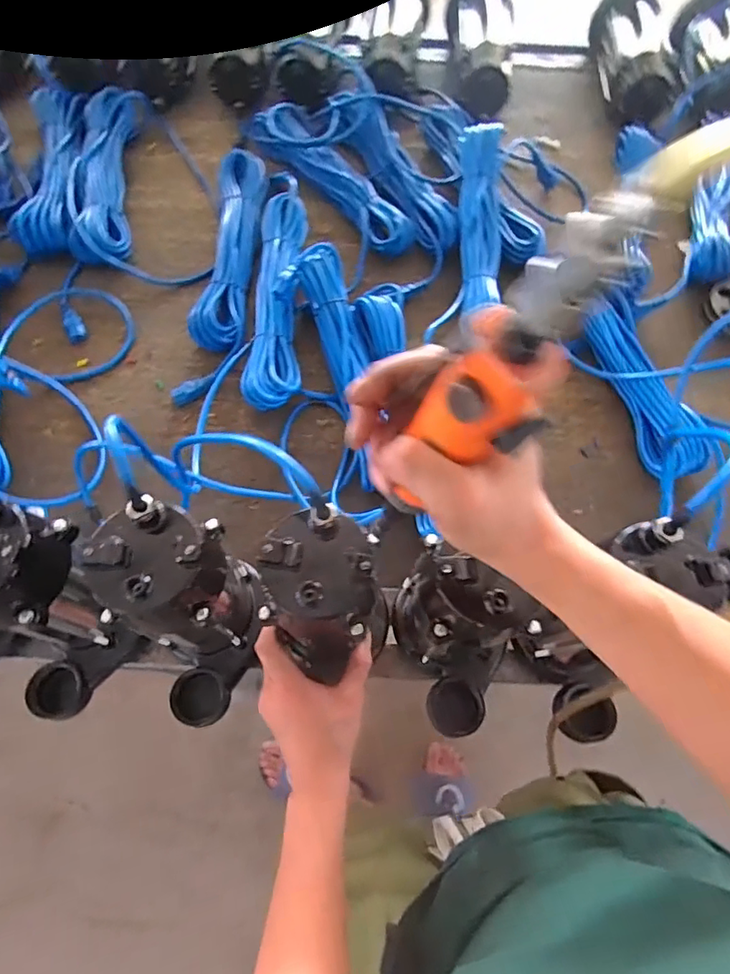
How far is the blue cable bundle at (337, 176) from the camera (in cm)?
84.4
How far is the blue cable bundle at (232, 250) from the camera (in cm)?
78.5
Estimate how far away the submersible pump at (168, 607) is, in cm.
46.3
